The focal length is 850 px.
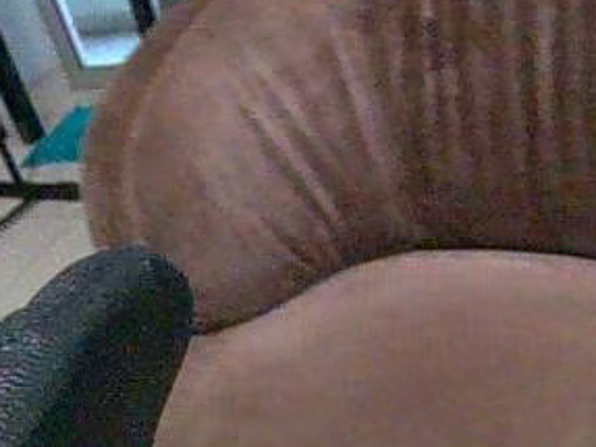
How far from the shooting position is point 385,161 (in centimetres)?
84.4

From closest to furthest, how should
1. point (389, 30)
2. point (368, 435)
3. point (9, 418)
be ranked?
point (9, 418), point (368, 435), point (389, 30)

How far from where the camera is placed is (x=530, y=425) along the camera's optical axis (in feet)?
2.023

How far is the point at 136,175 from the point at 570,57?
1.329 ft

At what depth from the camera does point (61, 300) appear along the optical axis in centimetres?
8.4

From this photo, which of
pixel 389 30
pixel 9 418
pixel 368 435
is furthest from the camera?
pixel 389 30

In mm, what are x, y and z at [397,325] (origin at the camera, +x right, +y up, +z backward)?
(91, -93, -769)

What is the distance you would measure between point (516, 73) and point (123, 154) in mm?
367

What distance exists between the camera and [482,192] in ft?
2.693

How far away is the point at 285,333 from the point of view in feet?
2.656

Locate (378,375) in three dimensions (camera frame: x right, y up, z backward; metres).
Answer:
(0.069, -0.128, -0.709)

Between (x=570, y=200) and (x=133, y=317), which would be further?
(x=570, y=200)

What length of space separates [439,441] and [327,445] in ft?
0.288

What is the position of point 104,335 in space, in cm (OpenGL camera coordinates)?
(-1.7, -1.0, -7.9)

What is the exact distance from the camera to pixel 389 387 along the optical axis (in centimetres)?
69.2

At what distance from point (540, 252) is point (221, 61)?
0.360 meters

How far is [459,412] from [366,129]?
1.018 feet

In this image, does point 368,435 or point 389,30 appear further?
point 389,30

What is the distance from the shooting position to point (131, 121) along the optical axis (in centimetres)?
80.0

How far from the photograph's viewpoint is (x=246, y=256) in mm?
828

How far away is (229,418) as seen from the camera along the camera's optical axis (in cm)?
71.4

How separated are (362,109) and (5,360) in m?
0.773

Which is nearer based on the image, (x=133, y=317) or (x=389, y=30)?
(x=133, y=317)
